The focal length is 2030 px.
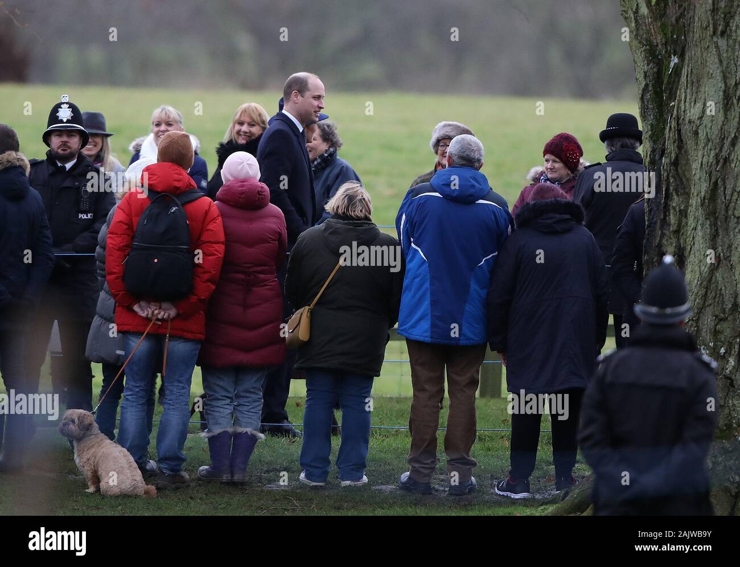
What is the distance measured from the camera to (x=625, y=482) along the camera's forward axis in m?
7.20

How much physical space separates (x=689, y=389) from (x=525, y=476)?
5269 millimetres

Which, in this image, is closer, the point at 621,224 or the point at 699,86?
the point at 699,86

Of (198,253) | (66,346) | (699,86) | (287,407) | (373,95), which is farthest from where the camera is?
(373,95)

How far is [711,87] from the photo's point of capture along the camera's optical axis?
9937 mm

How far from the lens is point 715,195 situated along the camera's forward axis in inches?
390

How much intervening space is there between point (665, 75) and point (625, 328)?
368 cm

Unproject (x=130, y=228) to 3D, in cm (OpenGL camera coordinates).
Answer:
(-142, 33, -1203)

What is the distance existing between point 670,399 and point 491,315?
17.1 ft

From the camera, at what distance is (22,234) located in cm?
1290

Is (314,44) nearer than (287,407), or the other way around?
(287,407)

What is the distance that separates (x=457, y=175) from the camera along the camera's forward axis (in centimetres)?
1255

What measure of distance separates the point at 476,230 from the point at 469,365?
2.81 ft

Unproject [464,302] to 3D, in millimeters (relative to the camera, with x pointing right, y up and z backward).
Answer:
(584, -117, -12477)

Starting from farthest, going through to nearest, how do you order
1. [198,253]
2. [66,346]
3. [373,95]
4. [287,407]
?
1. [373,95]
2. [287,407]
3. [66,346]
4. [198,253]

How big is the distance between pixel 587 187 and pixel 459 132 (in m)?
1.04

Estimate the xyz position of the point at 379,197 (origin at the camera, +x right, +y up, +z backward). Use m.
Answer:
(0.26, 2.22, -52.56)

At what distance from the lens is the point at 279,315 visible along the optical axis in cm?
1282

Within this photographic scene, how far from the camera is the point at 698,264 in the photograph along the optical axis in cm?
1008

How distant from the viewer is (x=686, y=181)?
33.9ft

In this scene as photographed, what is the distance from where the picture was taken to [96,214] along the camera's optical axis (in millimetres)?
14414

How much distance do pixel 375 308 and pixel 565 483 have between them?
1607mm

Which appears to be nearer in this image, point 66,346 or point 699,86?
point 699,86
